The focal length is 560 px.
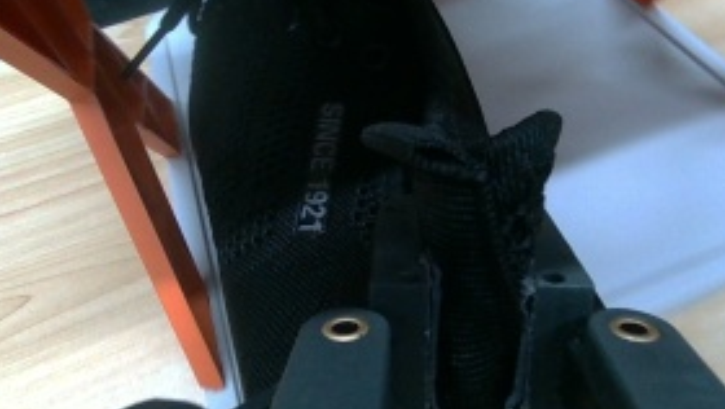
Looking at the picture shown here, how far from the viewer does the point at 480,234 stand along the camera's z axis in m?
0.08

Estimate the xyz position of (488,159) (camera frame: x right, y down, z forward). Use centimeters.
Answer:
(1.9, -0.7, 8.2)

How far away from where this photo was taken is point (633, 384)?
5.9 centimetres

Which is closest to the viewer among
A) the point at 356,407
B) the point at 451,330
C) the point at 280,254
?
the point at 356,407

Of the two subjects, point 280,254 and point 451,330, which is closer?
point 451,330

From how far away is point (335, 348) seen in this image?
0.07 metres

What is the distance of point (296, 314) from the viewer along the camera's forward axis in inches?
5.29

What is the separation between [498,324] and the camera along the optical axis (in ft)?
0.27

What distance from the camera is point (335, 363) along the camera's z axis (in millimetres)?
67

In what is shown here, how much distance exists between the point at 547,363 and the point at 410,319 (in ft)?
0.07

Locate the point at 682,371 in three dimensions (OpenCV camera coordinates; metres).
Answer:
(0.037, 0.019, 0.062)

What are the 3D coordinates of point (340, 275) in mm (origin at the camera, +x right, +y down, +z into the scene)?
(-5, 17, 133)

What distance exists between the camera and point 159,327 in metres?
0.23

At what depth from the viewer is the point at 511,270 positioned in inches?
3.14

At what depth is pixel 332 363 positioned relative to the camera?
0.07m

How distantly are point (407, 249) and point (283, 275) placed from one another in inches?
2.61

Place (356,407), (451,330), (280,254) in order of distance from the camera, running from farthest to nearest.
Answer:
(280,254), (451,330), (356,407)

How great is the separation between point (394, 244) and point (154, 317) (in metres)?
0.17
